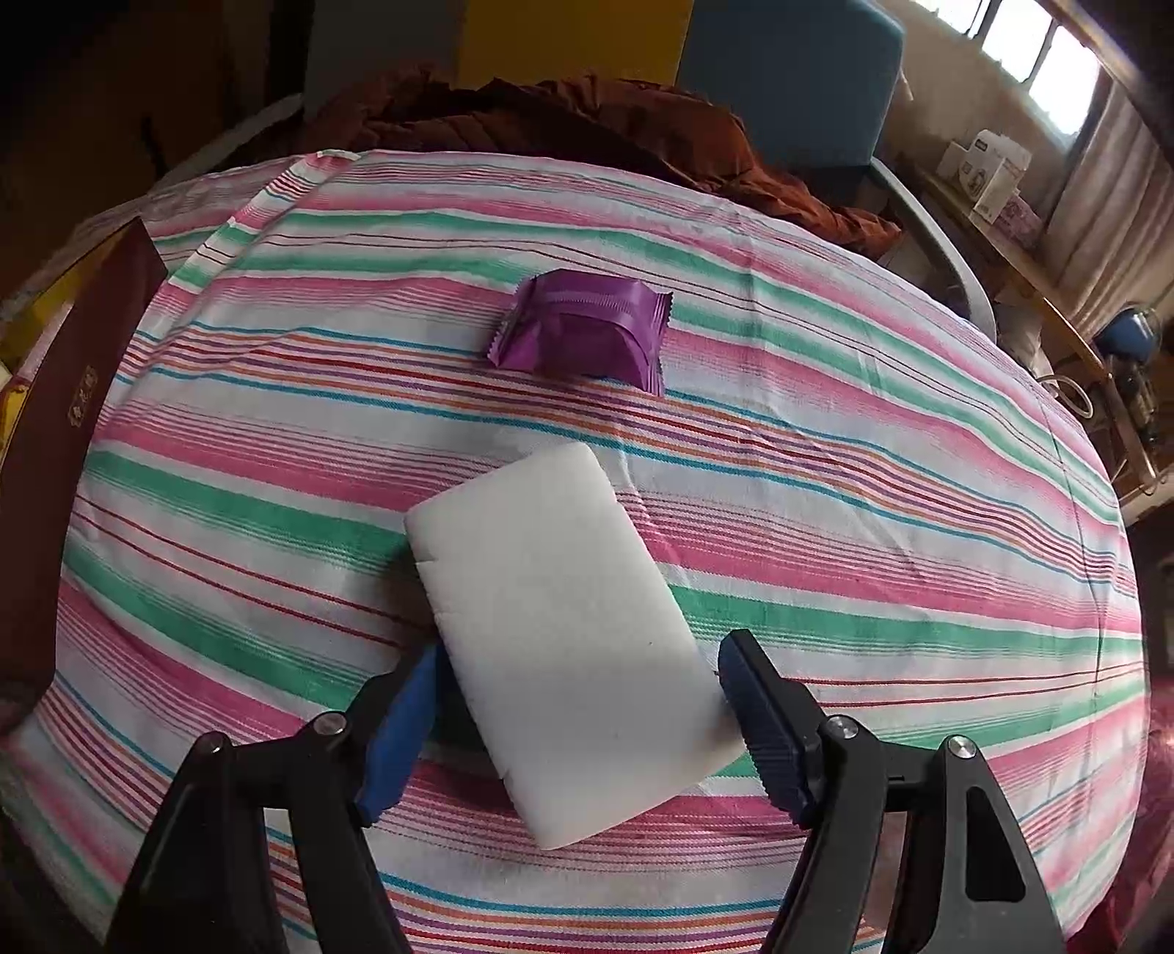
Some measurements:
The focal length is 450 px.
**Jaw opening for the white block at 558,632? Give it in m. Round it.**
0.06 meters.

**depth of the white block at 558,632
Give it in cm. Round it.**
11 centimeters.

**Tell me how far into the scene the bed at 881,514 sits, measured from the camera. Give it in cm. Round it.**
16 centimeters.

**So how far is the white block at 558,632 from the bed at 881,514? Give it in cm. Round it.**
15 centimeters.

